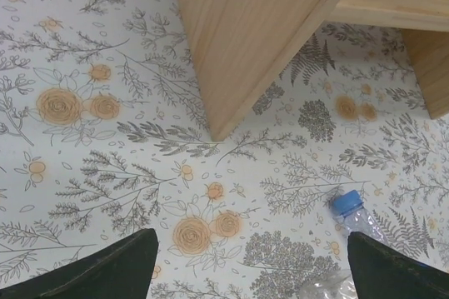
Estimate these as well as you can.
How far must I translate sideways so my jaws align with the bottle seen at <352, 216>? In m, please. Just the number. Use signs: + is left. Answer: -0.125
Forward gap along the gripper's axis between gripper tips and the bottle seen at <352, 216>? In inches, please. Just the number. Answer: 6.5
